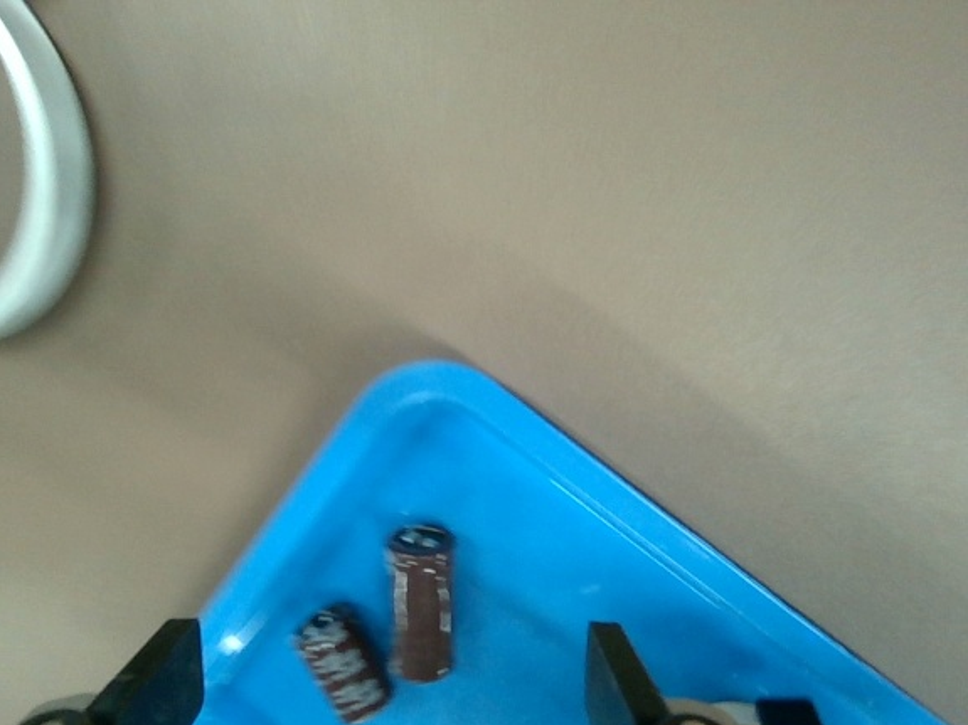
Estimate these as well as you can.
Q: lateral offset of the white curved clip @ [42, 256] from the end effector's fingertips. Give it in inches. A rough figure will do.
6 left
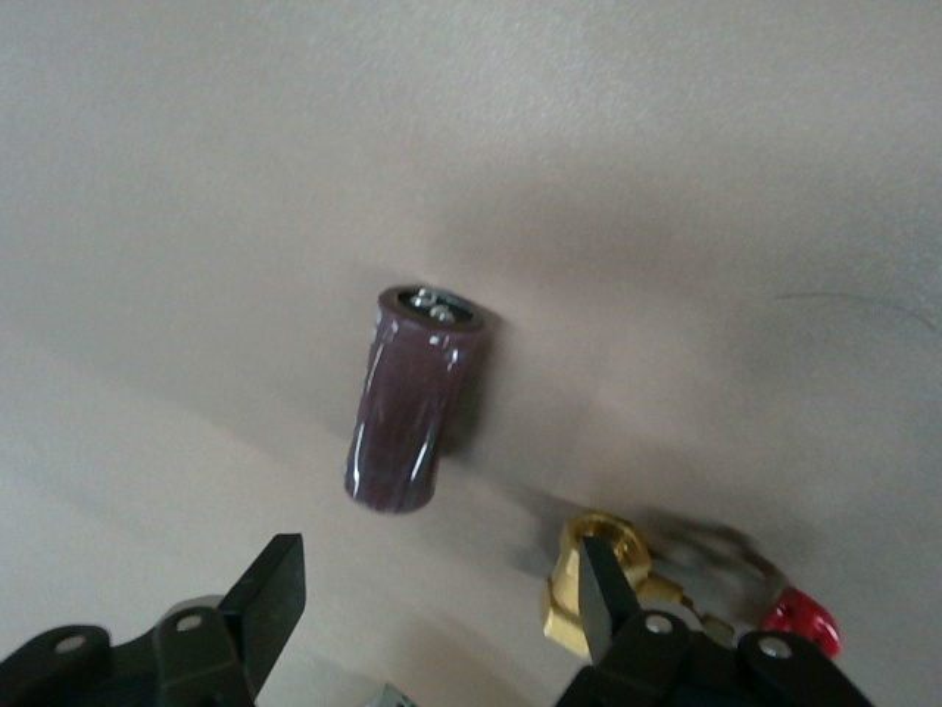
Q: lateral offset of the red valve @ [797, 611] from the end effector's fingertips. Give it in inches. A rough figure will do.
4 right
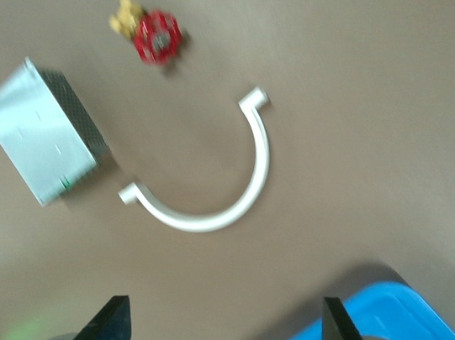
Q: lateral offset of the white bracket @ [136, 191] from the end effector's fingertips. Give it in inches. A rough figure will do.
4 left
